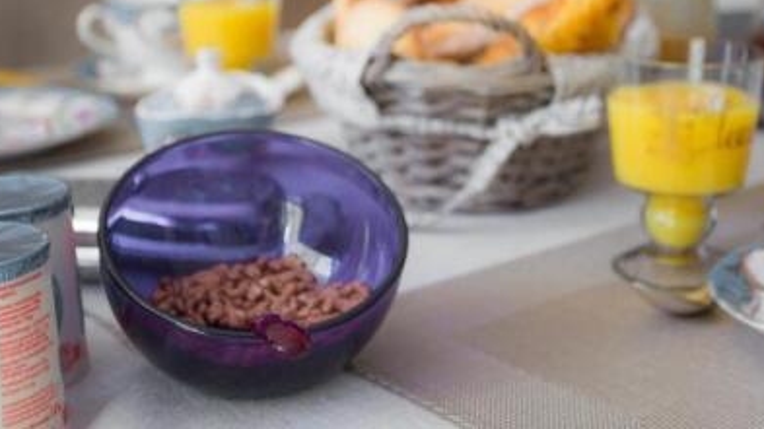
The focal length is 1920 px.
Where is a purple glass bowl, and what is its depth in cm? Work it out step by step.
Location: (236, 228)
Opposite edges: (100, 259), (407, 239)
Size in pixels = sqrt((407 - 100)^2 + (259 - 239)^2) = 308 px
Actual size ≈ 13.6 cm
Distance = focal length * actual size / size in pixels = 1920 * 13.6 / 308 = 84.8 cm
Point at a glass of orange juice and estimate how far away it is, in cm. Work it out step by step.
Location: (683, 150)
Opposite edges: (656, 288), (702, 39)
Size in pixels = sqrt((702 - 656)^2 + (288 - 39)^2) = 253 px
Actual size ≈ 12.2 cm
Distance = focal length * actual size / size in pixels = 1920 * 12.2 / 253 = 92.6 cm
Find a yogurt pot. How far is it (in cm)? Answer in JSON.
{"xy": [43, 216], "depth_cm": 77.9}
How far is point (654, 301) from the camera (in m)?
0.87
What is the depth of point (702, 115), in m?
0.92
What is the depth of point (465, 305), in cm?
88.3
